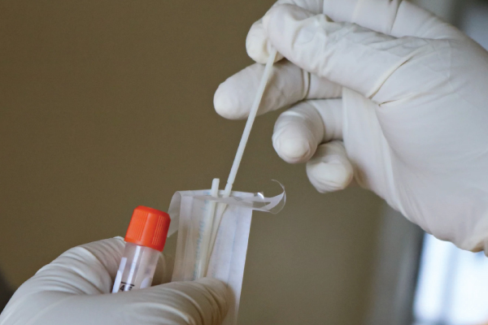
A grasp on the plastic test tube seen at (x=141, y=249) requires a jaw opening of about 12 mm.
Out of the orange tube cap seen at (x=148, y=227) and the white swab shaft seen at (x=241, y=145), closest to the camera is the orange tube cap.
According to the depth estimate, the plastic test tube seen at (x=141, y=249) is 205 mm from the camera.
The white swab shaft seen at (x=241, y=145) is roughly 2 mm across.
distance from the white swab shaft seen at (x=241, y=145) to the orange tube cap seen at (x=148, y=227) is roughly 52 mm
